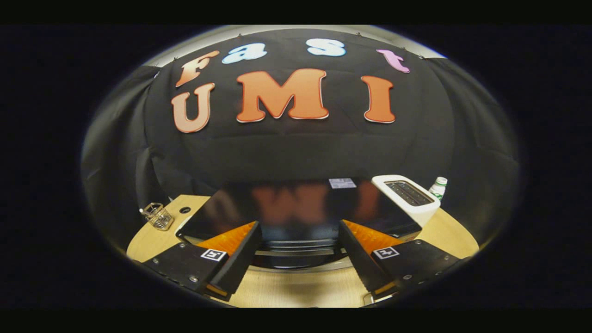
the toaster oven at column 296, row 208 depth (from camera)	24 cm
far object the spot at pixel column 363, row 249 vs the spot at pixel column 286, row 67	the spot at pixel column 286, row 67
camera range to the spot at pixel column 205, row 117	56 cm
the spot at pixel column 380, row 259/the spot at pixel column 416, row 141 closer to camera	the spot at pixel column 380, row 259
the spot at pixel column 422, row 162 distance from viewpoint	63 cm
